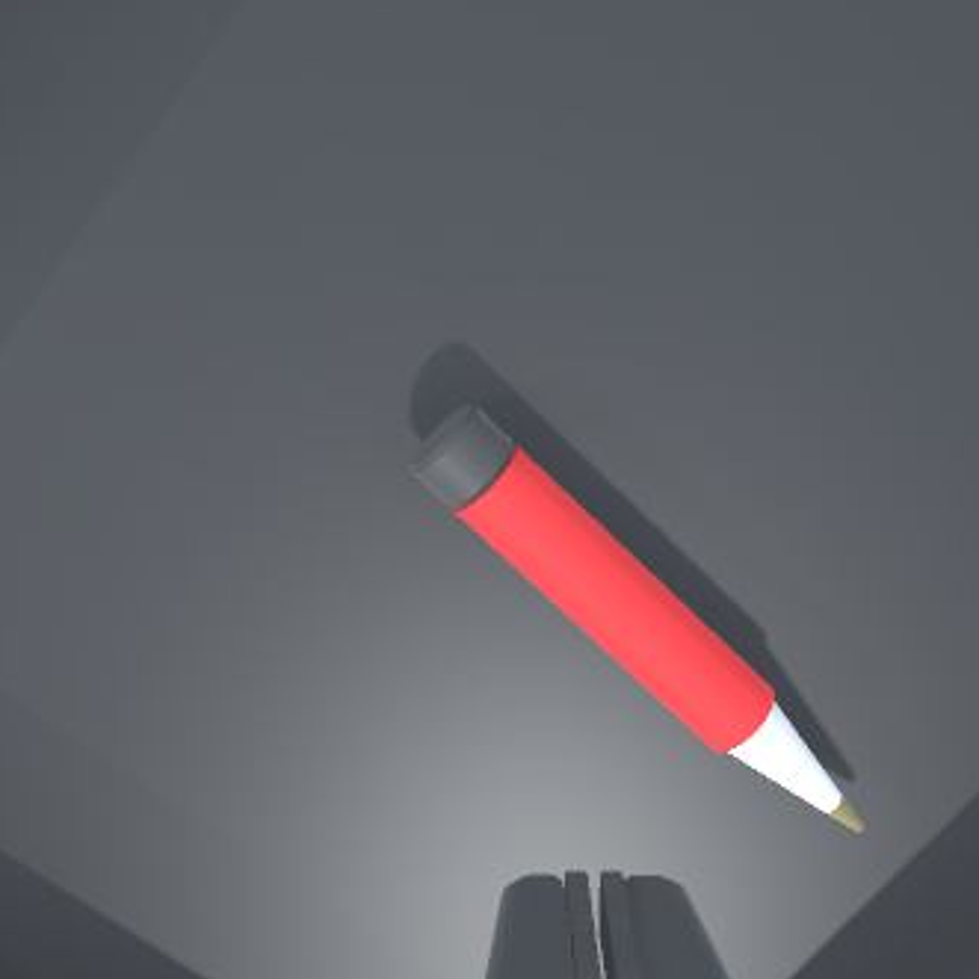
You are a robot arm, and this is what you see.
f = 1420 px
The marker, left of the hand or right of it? right
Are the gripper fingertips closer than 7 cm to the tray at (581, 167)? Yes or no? no
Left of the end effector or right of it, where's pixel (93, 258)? left
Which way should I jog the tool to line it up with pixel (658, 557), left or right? right
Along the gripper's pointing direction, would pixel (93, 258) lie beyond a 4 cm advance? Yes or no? yes
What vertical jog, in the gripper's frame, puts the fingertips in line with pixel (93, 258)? up by 3.8 cm
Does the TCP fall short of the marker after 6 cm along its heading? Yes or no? yes
